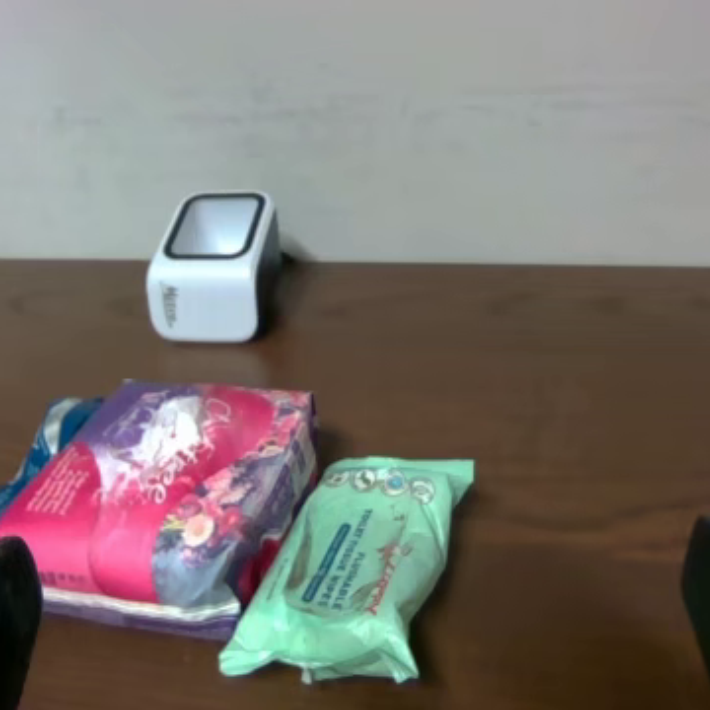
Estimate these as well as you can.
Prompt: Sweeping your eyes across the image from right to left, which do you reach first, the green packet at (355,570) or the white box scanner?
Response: the green packet

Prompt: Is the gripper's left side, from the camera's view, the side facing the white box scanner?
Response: yes

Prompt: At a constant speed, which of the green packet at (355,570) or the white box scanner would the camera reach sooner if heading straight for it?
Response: the green packet

